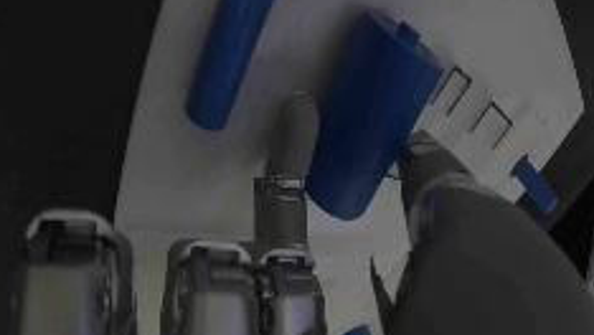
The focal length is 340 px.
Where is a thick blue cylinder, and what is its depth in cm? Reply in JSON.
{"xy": [384, 77], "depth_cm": 10.8}
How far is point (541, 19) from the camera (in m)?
0.18
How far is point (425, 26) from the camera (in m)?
0.14
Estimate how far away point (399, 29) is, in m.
0.11
